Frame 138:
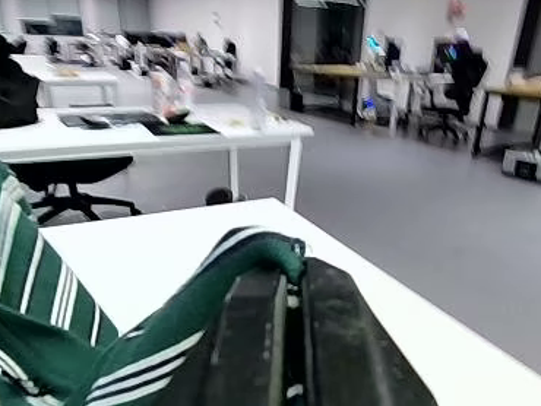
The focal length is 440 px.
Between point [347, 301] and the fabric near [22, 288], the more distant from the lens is the fabric near [22, 288].
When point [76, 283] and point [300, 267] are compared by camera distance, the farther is point [76, 283].
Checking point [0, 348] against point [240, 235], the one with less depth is point [240, 235].
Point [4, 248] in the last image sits 23.2 centimeters from the camera.
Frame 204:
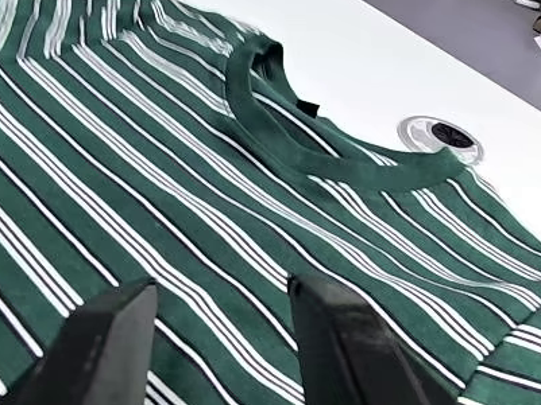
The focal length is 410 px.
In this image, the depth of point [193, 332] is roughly 14.7 centimeters.
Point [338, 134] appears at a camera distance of 25.8 centimeters.
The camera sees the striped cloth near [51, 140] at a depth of 20.6 centimeters.
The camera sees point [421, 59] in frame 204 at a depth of 38.0 centimeters.
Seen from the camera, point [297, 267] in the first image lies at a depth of 8.6 centimeters.
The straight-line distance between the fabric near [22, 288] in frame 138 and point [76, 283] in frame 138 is 2.8 centimeters.
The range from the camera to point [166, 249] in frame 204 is 17.4 centimeters.
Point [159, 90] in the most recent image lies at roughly 26.1 centimeters from the camera.
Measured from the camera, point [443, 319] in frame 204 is 17.9 centimeters away.
